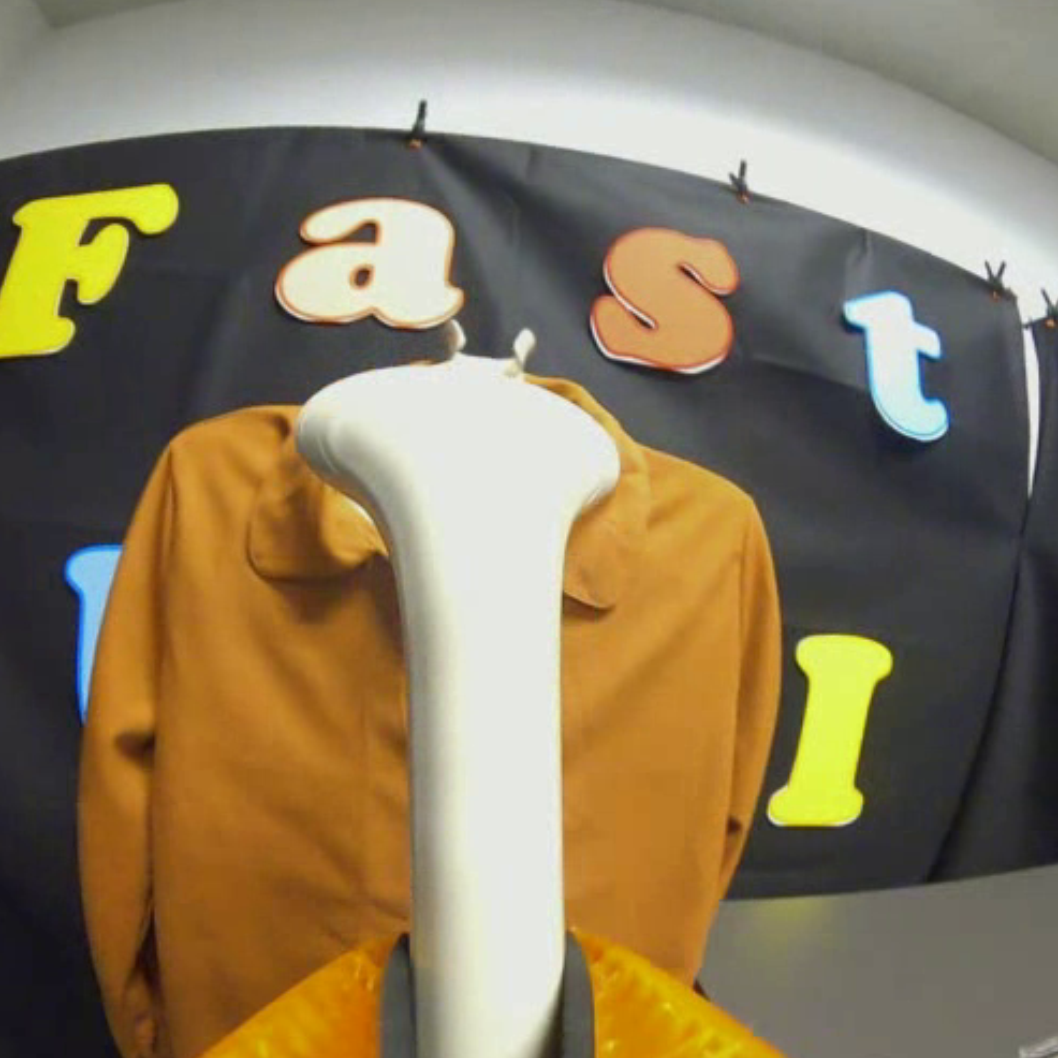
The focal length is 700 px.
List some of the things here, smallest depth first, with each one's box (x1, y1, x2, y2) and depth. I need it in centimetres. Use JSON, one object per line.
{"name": "yellow letter", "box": [275, 197, 466, 328], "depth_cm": 79.4}
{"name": "orange letter", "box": [590, 227, 740, 373], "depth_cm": 83.1}
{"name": "blue letter", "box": [843, 292, 949, 442], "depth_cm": 85.8}
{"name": "yellow letter", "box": [768, 633, 893, 826], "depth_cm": 90.6}

